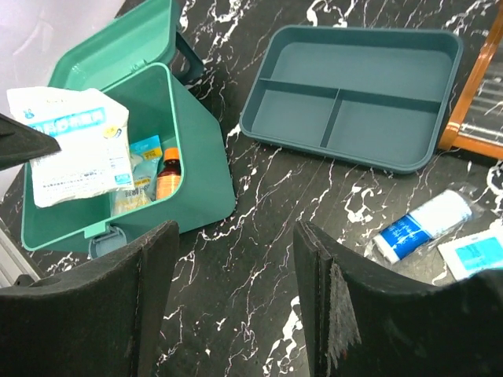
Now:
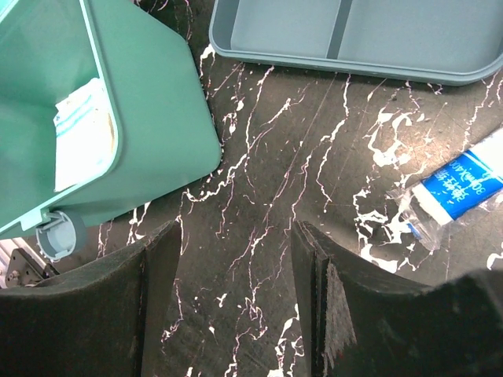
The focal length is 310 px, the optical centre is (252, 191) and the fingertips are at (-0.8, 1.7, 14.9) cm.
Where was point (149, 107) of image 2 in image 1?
[199, 161]
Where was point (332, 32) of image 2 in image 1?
[324, 130]
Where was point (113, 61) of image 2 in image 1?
[182, 126]
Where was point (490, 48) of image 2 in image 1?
[420, 151]
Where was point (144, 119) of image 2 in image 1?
[196, 168]
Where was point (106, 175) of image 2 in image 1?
[168, 200]
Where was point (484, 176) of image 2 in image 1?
[417, 229]
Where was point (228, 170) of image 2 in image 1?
[239, 218]
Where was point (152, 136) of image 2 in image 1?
[199, 180]
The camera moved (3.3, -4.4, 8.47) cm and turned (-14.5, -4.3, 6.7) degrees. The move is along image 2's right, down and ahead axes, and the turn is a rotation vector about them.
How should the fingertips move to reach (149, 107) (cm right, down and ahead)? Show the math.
Match in image 1: (199, 161)
Lens distortion: small
Corrected for the turn = (199, 161) rotated by (14.5, 4.3, -6.7) degrees = (212, 84)
Parallax in x = 212 - 149 = 63 px
Pixels from centre = 212 - 252 = -40 px
Depth = (focal length * move right - pixels from centre * move ahead) / parallax = (310 * 3.3 - (-40) * 8.47) / 63 = (1023 - (-338.8)) / 63 = 1361.8 / 63 = 21.6 cm
Right of the camera = (x - centre x) * depth / focal length = (149 - 252) * 21.6 / 310 = -7.2 cm
Down from the camera = (y - centre y) * depth / focal length = (107 - 191) * 21.6 / 310 = -5.9 cm
Offset = (right, down, depth) - fingertips = (-7.2, -5.9, 21.6) - (-0.8, 1.7, 14.9) = (-6.4, -7.6, 6.7) cm
Between the fingers? no
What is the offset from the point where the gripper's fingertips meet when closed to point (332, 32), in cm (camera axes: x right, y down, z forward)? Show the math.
Match in image 1: (324, 130)
Lens distortion: small, but the shift is too small to rely on once the turn is undone
Depth by eye: about 23.3 cm
Right of the camera: about 6.1 cm
Down from the camera: about -12.1 cm
Offset = (right, down, depth) - fingertips = (6.1, -12.1, 23.3) - (-0.8, 1.7, 14.9) = (6.9, -13.8, 8.4) cm
Between the fingers? no
